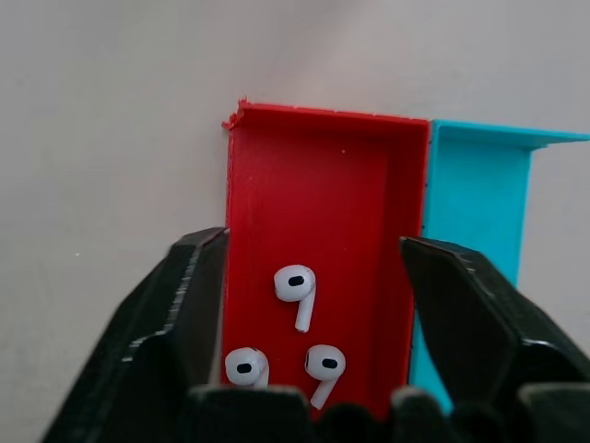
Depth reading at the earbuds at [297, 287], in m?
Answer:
About 0.153 metres
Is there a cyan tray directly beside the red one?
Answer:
Yes, a cyan tray sits right next to the red one.
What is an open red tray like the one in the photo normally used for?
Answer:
It is normally used for holding and organising small items.
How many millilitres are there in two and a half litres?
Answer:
There are 2,500 millilitres in two and a half litres.
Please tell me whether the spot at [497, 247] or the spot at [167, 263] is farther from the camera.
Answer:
The spot at [497, 247]
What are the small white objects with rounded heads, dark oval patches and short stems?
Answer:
They are wireless earbuds.
